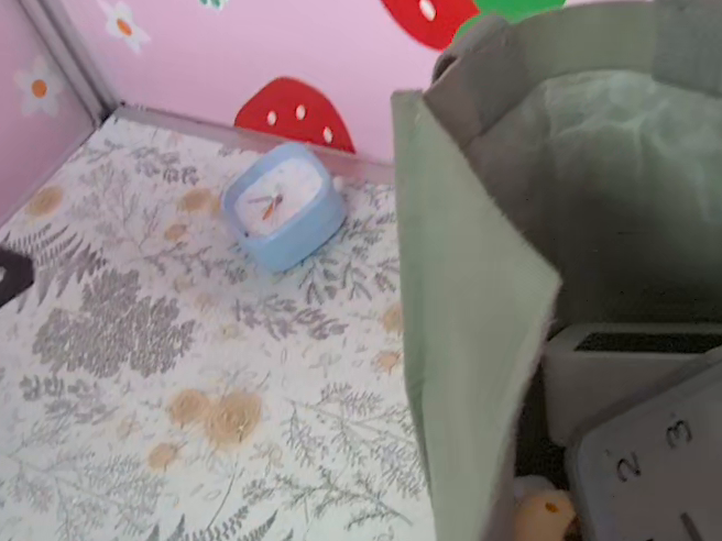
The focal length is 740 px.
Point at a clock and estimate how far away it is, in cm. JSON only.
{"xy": [287, 210], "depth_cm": 61.4}
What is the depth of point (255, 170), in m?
0.637
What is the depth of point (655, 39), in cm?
30.6
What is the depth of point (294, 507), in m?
0.487
